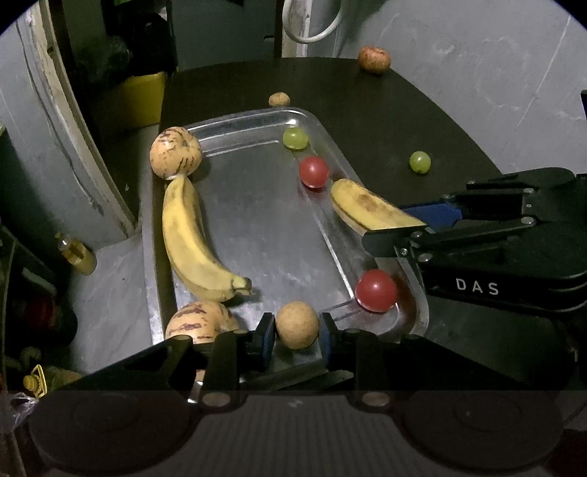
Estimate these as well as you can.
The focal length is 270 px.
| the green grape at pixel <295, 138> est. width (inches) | 1.1 |
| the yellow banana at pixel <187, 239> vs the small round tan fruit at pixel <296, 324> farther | yellow banana |
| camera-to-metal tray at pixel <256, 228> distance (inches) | 9.3 |
